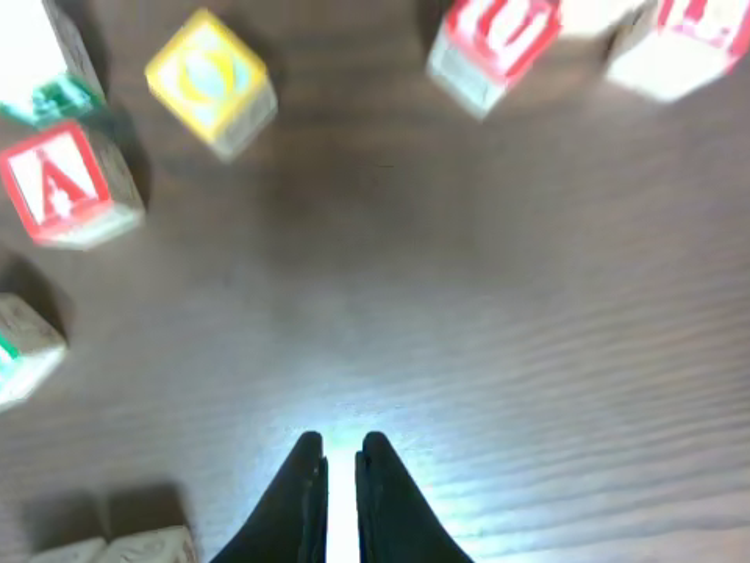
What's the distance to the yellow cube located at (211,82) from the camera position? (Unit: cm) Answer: 16.2 cm
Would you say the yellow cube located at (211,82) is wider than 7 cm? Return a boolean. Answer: false
